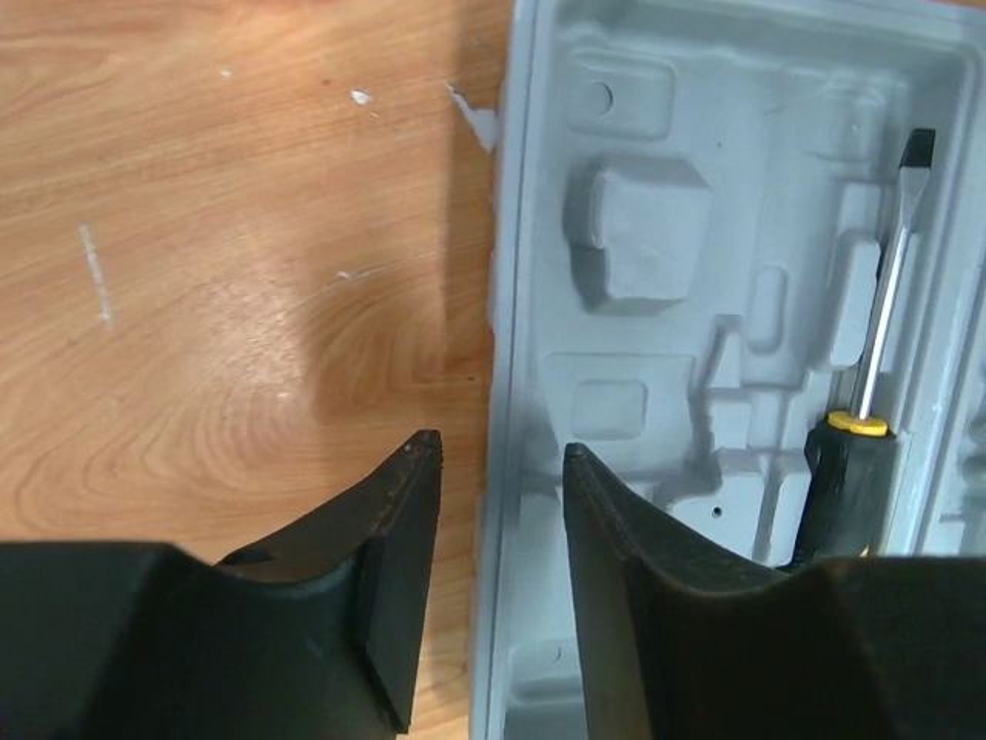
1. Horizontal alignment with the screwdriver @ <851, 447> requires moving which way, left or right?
From what I can see, right.
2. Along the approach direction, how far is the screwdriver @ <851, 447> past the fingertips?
Around 0.6 centimetres forward.
